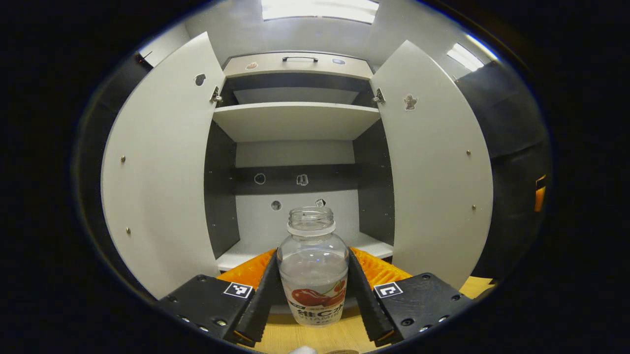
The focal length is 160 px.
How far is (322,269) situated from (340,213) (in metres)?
0.499

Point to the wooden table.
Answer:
(295,337)

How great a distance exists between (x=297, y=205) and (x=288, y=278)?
45.8 centimetres

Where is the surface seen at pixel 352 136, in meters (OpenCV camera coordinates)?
(0.128, -0.186, 0.568)

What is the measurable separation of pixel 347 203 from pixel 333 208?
0.059 m

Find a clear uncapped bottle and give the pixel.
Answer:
[314,275]

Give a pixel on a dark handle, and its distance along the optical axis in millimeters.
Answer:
(316, 60), 350 millimeters

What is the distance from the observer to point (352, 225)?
0.597 metres

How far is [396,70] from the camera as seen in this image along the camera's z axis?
261mm

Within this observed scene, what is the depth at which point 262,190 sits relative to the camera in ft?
1.754

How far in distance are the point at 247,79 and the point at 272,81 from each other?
7.9cm

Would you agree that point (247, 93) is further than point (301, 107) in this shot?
Yes

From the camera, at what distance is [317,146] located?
0.588 m

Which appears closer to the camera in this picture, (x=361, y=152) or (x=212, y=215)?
(x=212, y=215)

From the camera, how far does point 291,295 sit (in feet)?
0.335

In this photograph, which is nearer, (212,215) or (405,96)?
(405,96)

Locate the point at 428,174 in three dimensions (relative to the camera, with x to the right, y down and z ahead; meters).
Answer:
(0.209, -0.012, 0.248)

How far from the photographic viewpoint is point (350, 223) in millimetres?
596

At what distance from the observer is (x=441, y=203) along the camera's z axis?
21.6 cm

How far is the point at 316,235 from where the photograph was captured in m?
0.113
